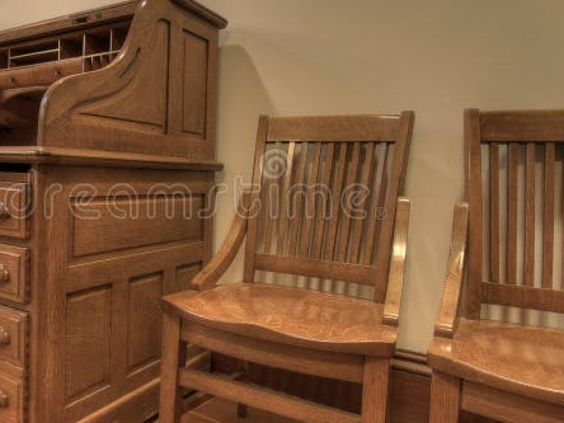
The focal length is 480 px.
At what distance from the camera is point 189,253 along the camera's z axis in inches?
66.7

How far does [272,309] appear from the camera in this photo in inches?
49.2

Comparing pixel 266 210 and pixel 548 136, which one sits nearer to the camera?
pixel 548 136

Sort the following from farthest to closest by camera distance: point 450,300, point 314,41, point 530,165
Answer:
1. point 314,41
2. point 530,165
3. point 450,300

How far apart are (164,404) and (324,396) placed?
2.20ft

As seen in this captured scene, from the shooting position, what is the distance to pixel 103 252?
1.30 metres

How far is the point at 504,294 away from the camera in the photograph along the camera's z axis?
1364 millimetres

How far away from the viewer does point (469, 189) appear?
1.38 m

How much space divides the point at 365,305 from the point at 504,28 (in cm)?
88

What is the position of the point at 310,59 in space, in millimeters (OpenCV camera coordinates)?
(90, -531, 1675)

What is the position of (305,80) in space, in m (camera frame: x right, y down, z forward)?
(0.07, -0.46, 1.69)

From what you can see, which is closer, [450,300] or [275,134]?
[450,300]

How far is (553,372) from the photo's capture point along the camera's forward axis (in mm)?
992

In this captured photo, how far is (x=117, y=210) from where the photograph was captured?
4.36ft

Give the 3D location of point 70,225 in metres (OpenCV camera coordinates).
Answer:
(-0.55, 0.04, 1.17)

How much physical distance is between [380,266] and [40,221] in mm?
931

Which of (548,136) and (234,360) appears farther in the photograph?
(234,360)

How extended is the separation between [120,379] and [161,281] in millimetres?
324

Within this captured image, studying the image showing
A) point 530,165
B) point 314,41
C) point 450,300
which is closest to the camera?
point 450,300

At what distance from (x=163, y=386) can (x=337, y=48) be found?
3.89ft

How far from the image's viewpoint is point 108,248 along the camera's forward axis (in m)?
1.31

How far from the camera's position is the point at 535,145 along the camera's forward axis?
1.39 metres

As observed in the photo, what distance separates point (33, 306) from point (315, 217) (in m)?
0.86
